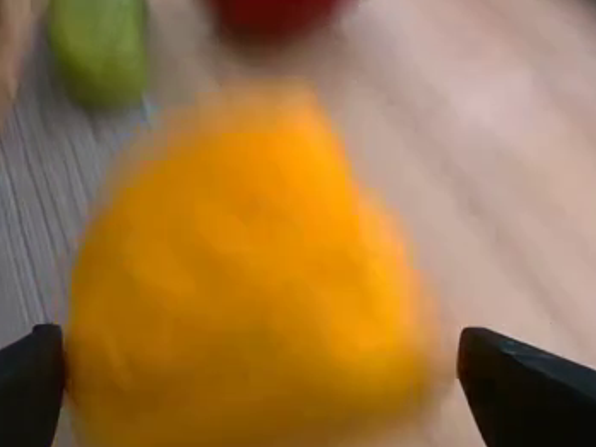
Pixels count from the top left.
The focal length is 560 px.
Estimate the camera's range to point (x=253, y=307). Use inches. 3.3
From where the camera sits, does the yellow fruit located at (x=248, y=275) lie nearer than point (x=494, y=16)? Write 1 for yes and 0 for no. 1
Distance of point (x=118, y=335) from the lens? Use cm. 8.8
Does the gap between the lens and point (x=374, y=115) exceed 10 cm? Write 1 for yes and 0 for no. 1
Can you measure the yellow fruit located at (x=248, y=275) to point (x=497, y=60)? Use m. 0.215
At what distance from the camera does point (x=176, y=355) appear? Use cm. 8.5
